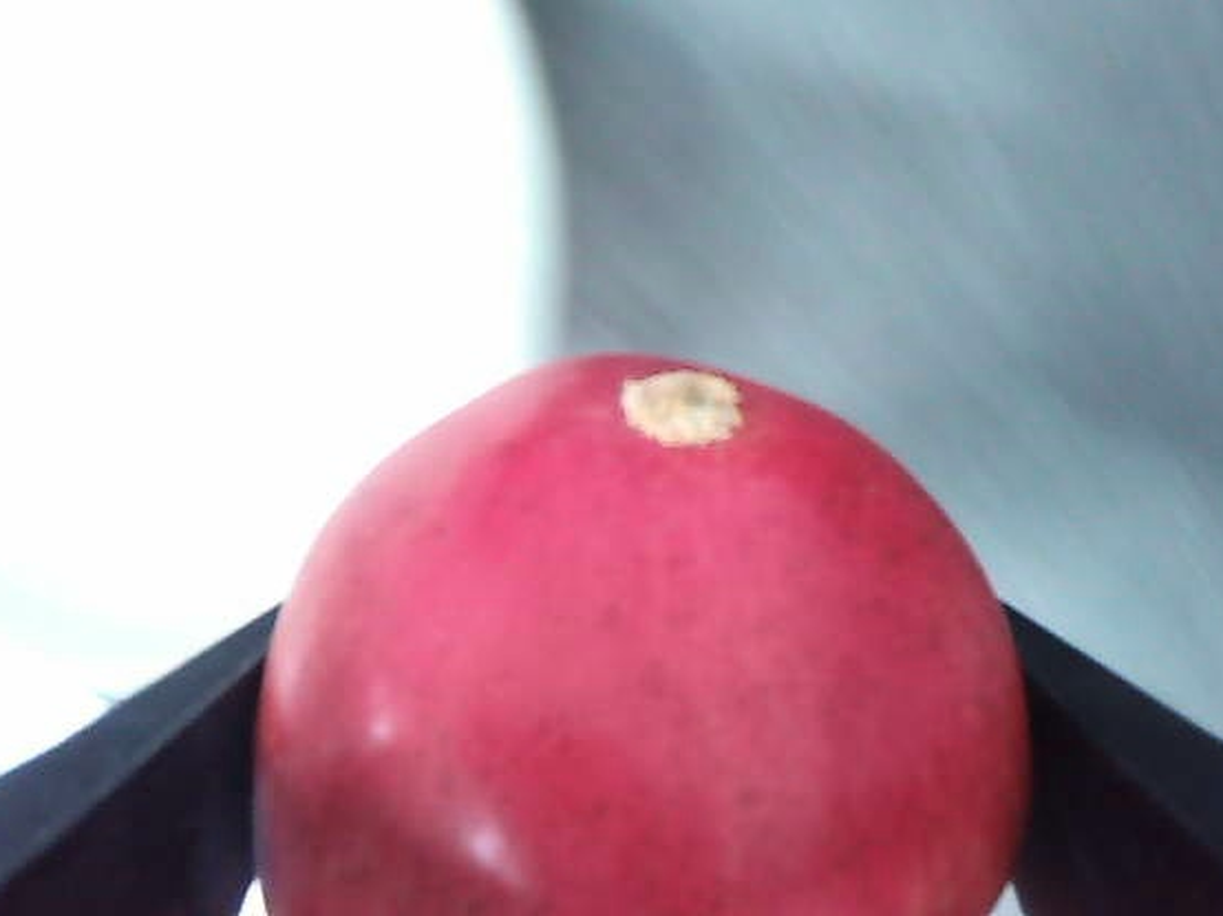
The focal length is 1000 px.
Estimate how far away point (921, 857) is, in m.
0.078
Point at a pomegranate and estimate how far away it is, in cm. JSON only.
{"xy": [636, 645], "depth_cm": 7.9}
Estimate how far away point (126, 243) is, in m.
0.214
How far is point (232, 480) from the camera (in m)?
0.221
